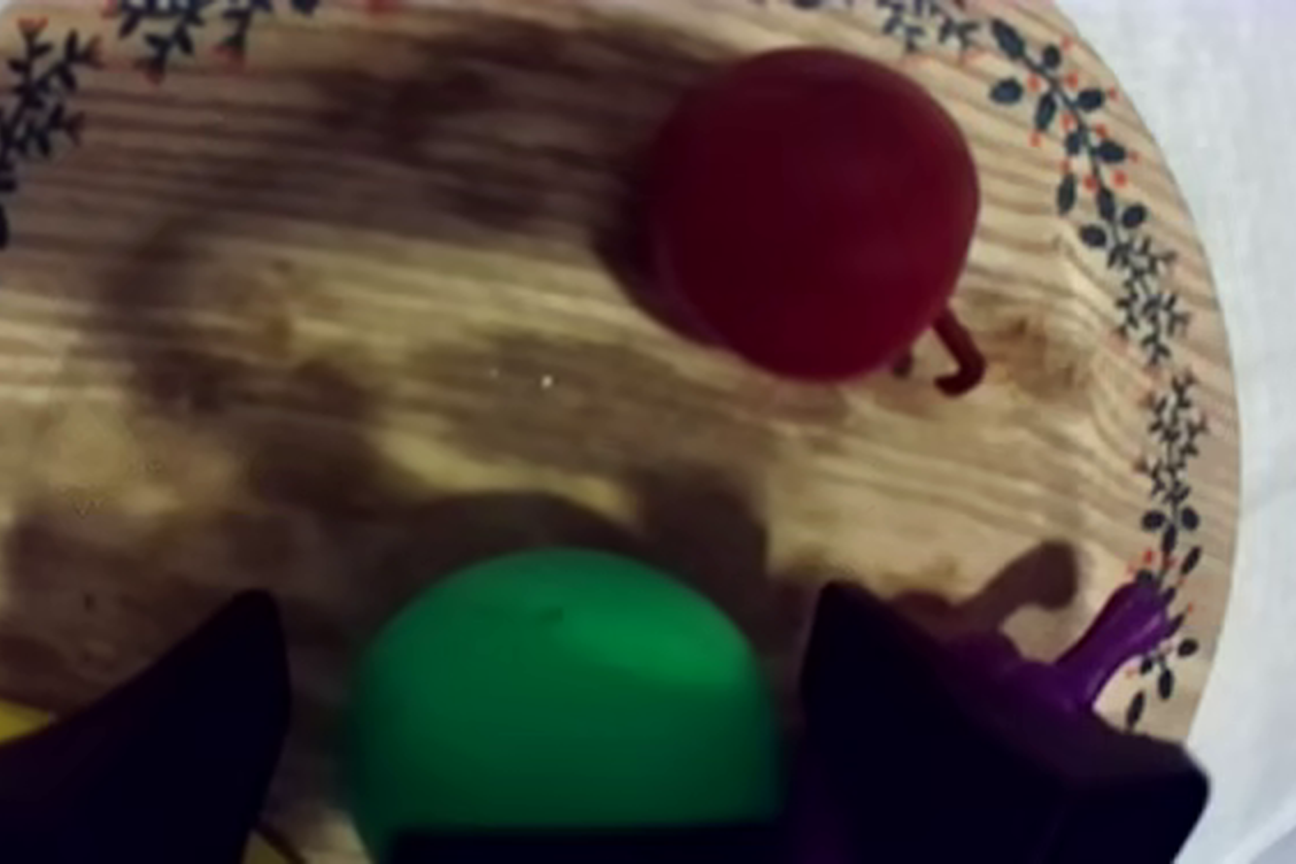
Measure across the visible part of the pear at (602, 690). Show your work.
True size ≈ 5.7 cm
Endpoints: (355, 712), (763, 676)
Size in pixels = sqrt((763 - 355)^2 + (712 - 676)^2) = 410 px
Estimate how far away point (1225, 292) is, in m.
0.166
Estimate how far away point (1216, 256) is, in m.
0.164
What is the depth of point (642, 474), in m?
0.158
